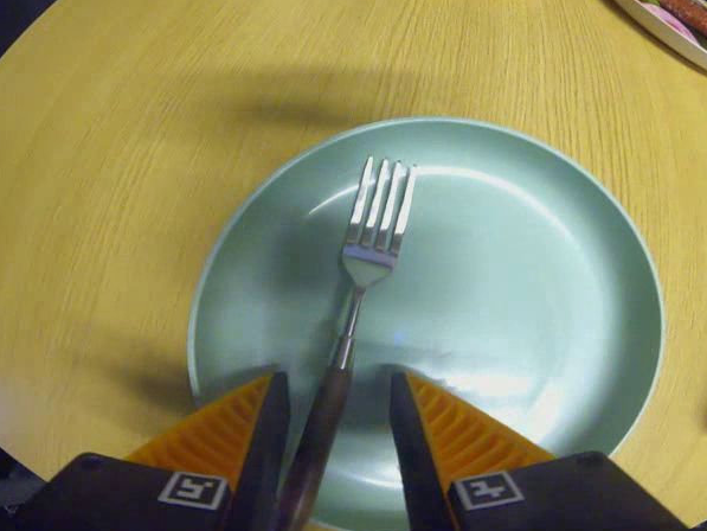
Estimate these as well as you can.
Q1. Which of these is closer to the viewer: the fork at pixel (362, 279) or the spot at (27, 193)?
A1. The fork at pixel (362, 279)

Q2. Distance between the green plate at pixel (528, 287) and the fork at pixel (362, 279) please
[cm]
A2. Approximately 7.9 cm

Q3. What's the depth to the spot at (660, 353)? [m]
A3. Approximately 0.136 m

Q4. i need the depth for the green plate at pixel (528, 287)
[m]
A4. Approximately 0.172 m

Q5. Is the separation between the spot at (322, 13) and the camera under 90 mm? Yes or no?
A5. No

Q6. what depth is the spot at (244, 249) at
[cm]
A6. Approximately 16.5 cm

